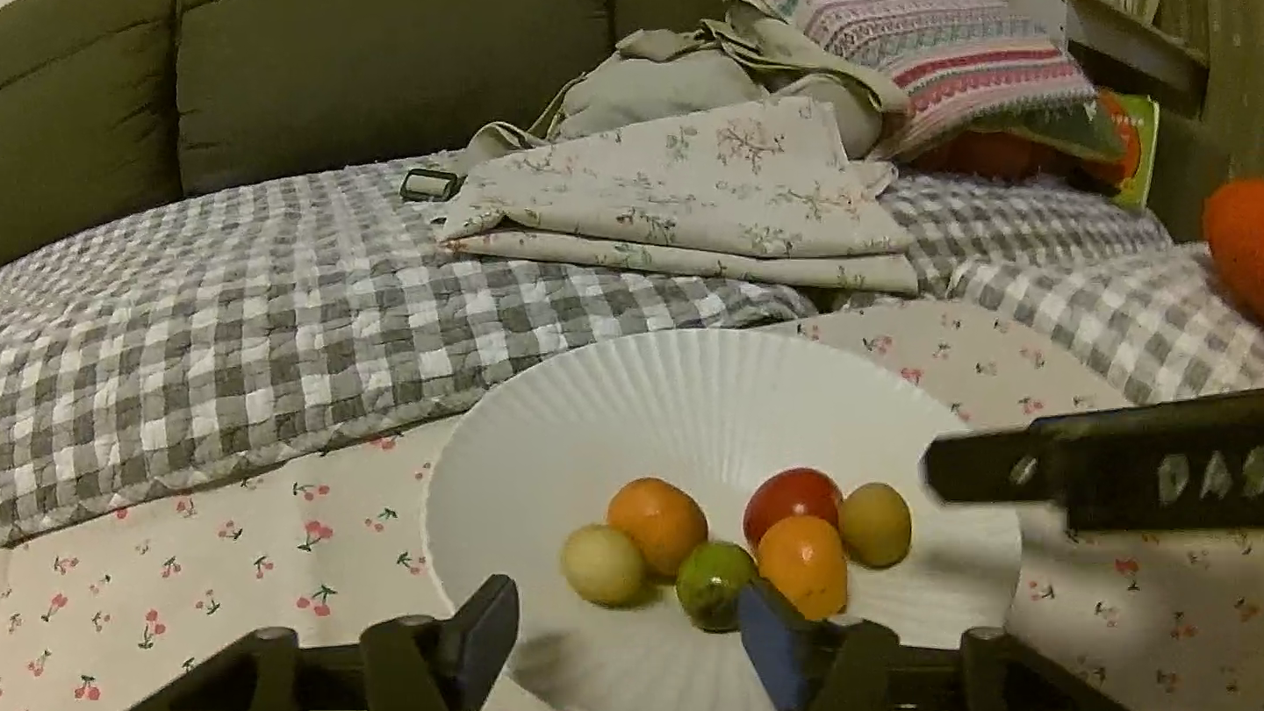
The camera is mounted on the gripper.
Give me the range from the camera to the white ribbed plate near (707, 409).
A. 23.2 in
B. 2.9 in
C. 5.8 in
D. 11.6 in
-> D
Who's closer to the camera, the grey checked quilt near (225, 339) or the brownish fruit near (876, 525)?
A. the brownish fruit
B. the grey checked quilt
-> A
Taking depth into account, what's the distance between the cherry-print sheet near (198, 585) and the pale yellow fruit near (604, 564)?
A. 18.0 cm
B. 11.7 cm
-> A
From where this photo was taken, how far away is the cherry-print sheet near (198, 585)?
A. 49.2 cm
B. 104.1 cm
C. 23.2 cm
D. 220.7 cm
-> C
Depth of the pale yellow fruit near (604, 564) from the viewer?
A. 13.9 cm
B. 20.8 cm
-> B
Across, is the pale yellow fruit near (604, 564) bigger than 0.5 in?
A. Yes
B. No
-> A
